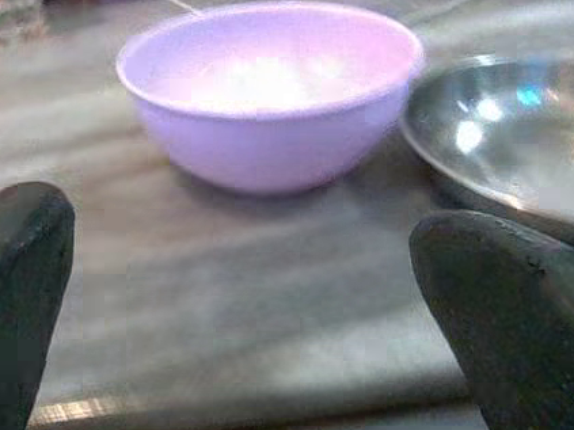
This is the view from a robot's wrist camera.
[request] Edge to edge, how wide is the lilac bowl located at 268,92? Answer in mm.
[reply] Maybe 114 millimeters.
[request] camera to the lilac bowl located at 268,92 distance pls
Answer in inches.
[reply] It's about 12.0 inches away.
